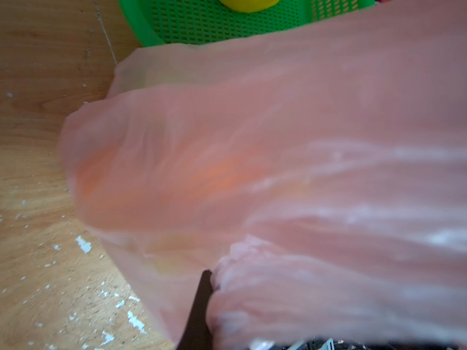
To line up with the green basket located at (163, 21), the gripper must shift left.
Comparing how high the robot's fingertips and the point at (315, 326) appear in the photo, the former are higher.
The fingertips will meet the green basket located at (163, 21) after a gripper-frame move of 6.1 cm to the left, 13.4 cm up and 24.8 cm forward.
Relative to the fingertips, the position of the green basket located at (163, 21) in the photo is higher.
